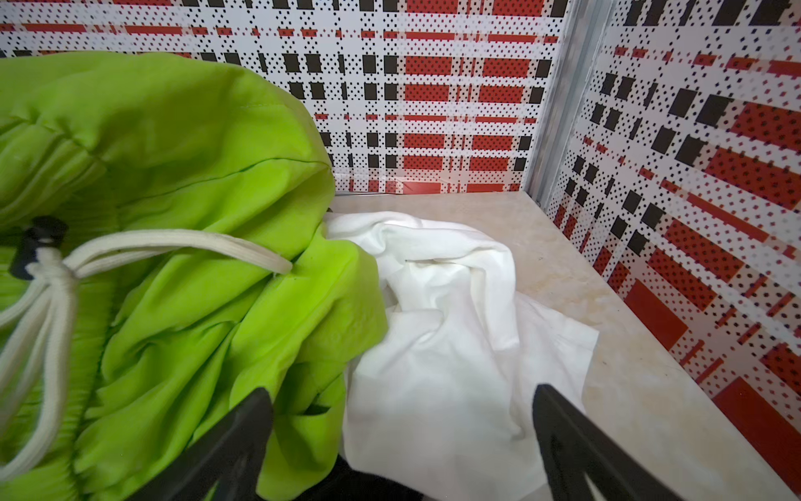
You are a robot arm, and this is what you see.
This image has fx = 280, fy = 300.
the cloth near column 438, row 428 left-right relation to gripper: right
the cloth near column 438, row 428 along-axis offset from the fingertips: 1.8 inches
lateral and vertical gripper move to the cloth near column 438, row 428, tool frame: right 0.9 inches; down 3.3 inches
